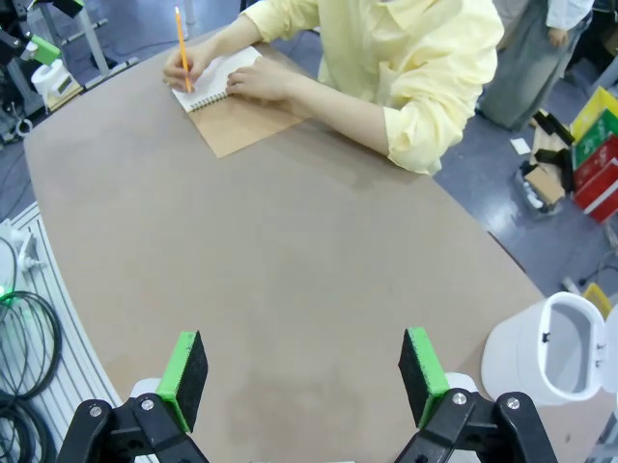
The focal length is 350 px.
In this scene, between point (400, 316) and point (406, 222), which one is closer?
point (400, 316)

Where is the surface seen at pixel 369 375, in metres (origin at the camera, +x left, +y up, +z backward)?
(-0.078, -0.176, -0.428)

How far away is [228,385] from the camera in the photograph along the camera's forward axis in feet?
1.346

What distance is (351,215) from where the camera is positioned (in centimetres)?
53.1

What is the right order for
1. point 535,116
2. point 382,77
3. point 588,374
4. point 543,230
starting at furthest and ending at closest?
point 535,116
point 543,230
point 382,77
point 588,374

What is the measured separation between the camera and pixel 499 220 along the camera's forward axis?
1642 mm

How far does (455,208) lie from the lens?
0.553 m

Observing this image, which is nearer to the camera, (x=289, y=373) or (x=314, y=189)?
(x=289, y=373)

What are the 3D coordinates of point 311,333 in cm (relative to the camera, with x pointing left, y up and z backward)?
(-0.3, -12.2, -44.9)

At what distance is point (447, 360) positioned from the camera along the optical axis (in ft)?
1.449

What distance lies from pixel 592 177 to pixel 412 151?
6.155 feet

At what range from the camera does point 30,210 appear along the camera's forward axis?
2.123 ft

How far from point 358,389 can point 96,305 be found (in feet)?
1.266

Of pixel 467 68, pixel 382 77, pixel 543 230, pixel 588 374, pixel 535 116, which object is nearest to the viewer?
pixel 588 374

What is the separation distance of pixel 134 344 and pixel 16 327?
1.269ft

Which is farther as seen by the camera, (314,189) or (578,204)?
(578,204)

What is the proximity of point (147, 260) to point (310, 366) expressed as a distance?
0.276m

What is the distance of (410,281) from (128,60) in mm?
2499

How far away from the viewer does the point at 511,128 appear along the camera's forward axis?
6.456 ft

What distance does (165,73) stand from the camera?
22.72 inches

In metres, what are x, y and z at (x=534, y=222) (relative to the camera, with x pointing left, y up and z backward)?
(-1.246, 0.100, -1.663)

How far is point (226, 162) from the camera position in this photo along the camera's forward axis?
0.562m

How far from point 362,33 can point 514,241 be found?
1.431 meters
